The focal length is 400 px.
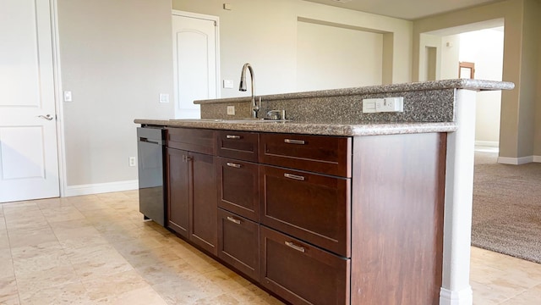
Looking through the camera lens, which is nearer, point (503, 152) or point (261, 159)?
point (261, 159)

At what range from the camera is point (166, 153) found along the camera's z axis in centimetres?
295

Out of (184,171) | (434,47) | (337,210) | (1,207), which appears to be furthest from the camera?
(434,47)

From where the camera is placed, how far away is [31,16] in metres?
4.07

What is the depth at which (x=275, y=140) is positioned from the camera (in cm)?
174

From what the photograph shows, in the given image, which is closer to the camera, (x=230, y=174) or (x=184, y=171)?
(x=230, y=174)

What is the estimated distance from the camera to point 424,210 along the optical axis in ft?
5.49

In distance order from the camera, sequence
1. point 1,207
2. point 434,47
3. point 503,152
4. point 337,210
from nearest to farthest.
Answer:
point 337,210, point 1,207, point 503,152, point 434,47

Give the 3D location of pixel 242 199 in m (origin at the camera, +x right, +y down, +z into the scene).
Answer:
(-0.14, 0.24, 2.03)

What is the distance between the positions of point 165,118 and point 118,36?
1.05 metres

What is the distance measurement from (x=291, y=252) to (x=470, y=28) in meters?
7.40

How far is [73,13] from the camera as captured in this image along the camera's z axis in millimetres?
4254

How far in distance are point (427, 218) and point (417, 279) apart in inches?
10.1

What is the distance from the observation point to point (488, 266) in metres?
2.35

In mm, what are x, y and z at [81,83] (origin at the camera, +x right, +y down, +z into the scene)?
(-2047, -747, 4363)

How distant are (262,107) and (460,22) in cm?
600

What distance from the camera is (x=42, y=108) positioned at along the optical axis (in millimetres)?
4191

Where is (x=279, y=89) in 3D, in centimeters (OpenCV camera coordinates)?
(14, -98, 627)

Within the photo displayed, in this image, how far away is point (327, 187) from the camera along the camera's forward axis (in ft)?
4.86

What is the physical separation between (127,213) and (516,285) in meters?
3.01

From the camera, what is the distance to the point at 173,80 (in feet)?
16.6

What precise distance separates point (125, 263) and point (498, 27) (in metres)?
8.74

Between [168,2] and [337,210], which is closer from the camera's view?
[337,210]
